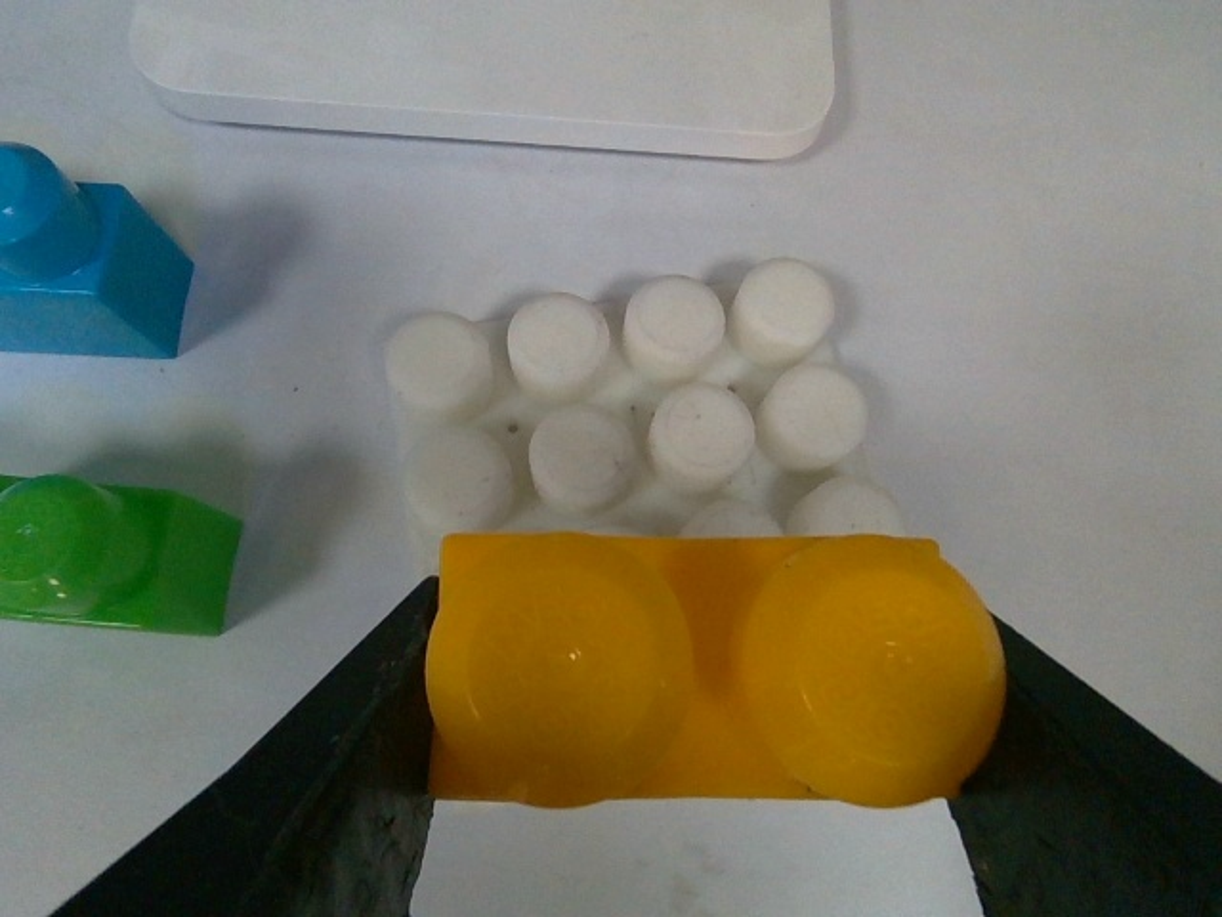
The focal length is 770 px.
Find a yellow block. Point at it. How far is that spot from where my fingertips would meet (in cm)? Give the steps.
Where the fingertips would meet: at (686, 608), depth: about 10.2 cm
Yellow block: at (711, 665), depth: about 8.4 cm
Ahead = object depth - fingertip depth = 8.4 - 10.2 = -1.8 cm
Right of the fingertips: about 0.1 cm
Down from the fingertips: about 0.3 cm
Distance = sqrt(ahead^2 + right^2 + down^2) = sqrt((-1.8)^2 + 0.1^2 + 0.3^2) = 1.8 cm
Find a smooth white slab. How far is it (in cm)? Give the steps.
Location: (499, 79)
Edges: (147, 81), (835, 81)
Size in pixels = 835 - 147 = 688 px
Real size: about 21.2 cm
Distance from the camera = focal length * real size / size in pixels = 770 * 21.2 / 688 = 23.7 cm
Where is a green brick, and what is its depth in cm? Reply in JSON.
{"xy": [105, 554], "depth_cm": 15.1}
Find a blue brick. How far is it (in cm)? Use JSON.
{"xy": [77, 258], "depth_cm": 17.8}
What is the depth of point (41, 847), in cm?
17.5
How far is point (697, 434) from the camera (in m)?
0.20
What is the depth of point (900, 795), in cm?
7.2
